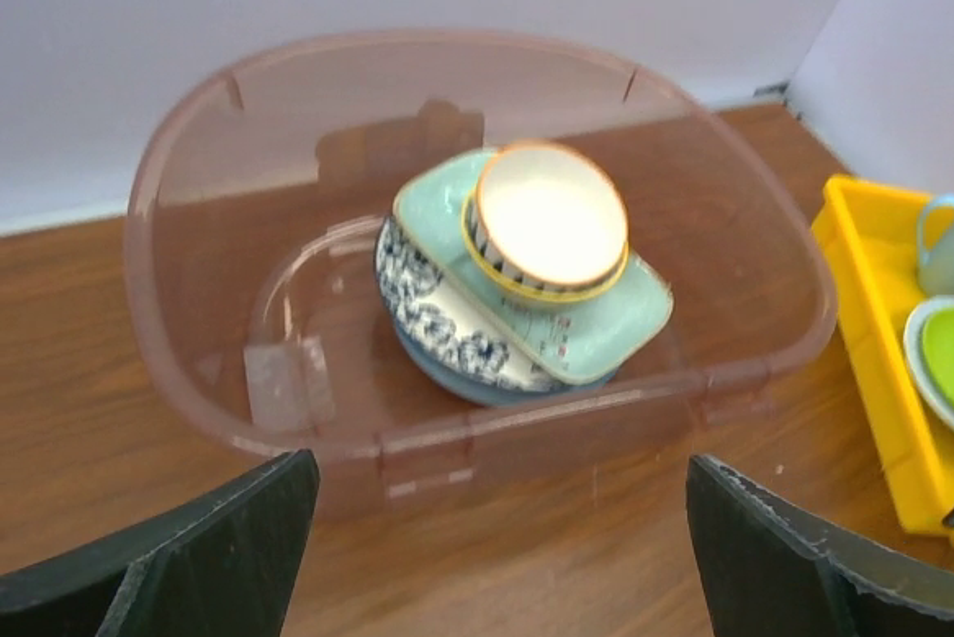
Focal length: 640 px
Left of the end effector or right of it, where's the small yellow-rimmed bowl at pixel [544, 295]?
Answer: right
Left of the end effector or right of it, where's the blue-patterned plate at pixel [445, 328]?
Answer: left
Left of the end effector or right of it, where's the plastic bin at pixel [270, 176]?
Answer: left
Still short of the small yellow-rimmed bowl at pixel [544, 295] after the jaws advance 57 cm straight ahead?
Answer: No
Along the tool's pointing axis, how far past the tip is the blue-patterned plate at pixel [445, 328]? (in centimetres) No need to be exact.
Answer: 25
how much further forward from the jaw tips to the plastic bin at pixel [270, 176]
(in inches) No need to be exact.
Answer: 13
